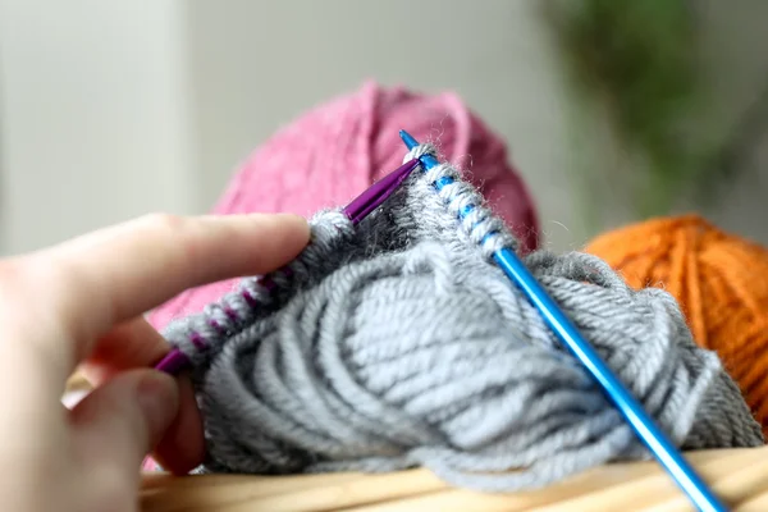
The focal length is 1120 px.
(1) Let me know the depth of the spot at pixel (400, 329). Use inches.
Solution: 12.0 in, roughly.
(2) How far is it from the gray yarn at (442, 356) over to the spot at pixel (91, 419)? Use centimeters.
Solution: Just about 9.2 cm.
